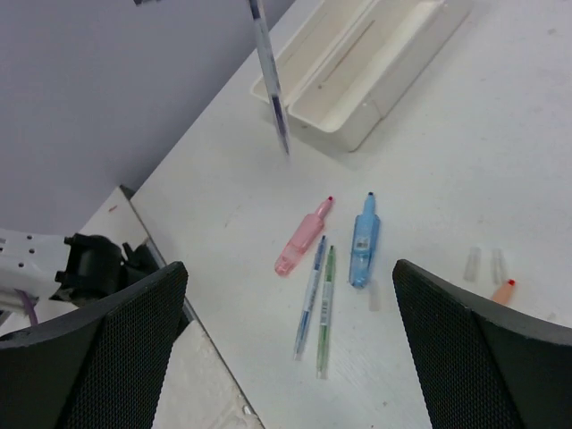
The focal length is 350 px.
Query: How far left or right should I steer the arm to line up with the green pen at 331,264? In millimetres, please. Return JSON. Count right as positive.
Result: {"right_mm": 45}
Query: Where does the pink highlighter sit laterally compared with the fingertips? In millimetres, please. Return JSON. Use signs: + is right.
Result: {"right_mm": 23}
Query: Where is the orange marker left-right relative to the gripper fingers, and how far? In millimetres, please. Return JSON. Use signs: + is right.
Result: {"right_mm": 187}
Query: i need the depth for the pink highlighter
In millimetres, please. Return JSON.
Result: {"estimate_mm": 433}
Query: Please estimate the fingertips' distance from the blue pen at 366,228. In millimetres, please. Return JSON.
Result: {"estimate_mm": 256}
